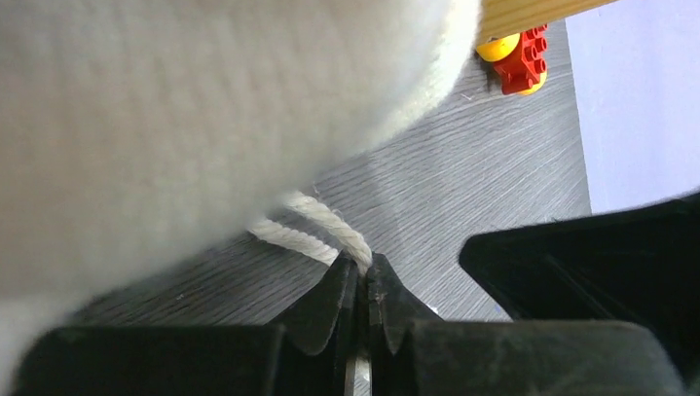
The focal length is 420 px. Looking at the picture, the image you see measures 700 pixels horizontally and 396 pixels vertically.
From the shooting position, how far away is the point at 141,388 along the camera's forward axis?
0.032 meters

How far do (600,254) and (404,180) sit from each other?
103mm

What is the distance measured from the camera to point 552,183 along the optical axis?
0.362m

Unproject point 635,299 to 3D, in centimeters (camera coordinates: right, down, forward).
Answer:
(7.8, 2.8, 11.0)

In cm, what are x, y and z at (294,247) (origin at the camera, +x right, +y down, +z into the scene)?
(-2.0, 1.8, 15.2)

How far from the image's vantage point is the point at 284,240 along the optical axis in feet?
0.488

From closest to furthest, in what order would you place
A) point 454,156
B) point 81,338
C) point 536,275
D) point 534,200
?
point 81,338 → point 536,275 → point 454,156 → point 534,200

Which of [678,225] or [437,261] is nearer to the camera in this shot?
[678,225]

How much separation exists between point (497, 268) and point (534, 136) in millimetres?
229

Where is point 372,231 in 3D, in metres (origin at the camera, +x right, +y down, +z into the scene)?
(0.010, 0.015, 0.187)

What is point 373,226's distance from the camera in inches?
7.38

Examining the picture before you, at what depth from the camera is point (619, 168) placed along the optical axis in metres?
0.441

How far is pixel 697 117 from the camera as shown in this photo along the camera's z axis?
38.9cm

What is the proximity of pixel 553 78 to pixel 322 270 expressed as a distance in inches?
12.78

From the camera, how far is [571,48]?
43.9 cm

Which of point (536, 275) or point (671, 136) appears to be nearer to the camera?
point (536, 275)

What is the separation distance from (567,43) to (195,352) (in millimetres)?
479

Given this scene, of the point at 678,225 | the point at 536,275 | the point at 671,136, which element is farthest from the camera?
the point at 671,136

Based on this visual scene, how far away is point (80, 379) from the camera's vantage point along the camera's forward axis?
32 mm

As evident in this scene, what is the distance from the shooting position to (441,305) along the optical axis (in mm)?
223

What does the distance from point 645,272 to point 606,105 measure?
0.394 m

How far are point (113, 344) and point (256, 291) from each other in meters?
0.111

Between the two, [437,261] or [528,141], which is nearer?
[437,261]
